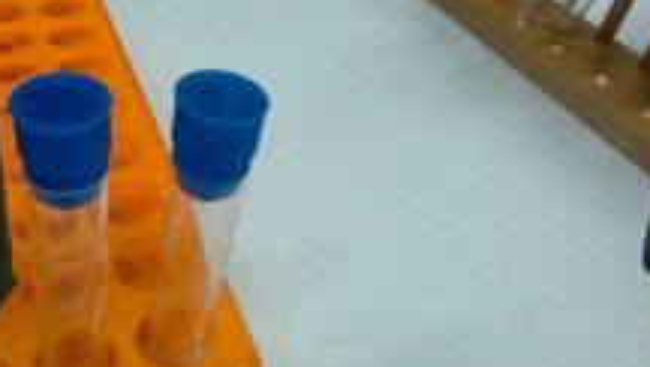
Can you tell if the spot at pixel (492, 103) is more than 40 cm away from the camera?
No
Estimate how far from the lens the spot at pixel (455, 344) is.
22.9 cm
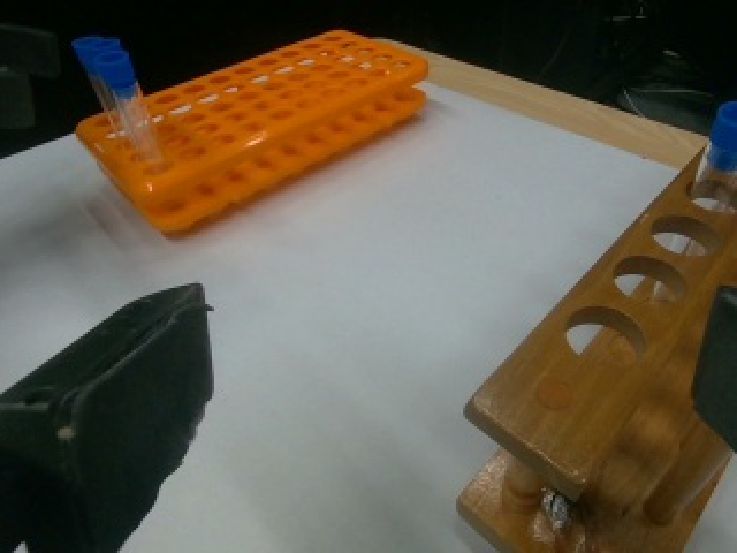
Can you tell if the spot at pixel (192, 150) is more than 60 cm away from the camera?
No
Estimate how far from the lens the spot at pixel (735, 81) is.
133.6 cm
